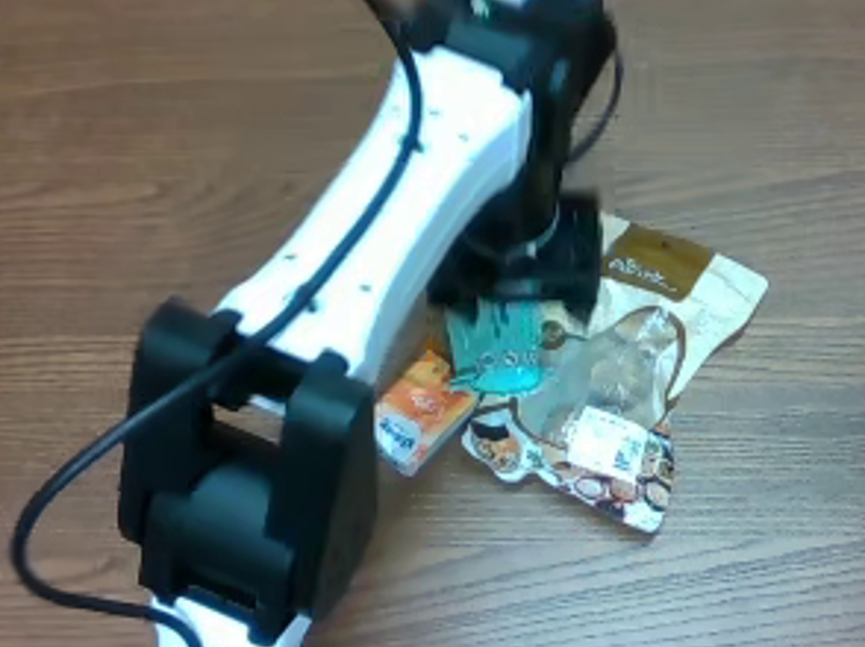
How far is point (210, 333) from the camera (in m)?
0.512
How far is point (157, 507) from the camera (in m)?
0.546
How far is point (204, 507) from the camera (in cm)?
54.2
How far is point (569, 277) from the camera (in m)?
0.770
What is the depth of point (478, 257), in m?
0.769
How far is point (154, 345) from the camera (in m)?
0.508
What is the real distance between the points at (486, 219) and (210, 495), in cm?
25.3
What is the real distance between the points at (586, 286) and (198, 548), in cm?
31.6
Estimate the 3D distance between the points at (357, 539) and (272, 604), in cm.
4.6
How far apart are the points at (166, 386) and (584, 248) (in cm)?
32.1
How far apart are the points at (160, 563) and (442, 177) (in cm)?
19.9
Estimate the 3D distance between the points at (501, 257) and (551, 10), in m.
0.171
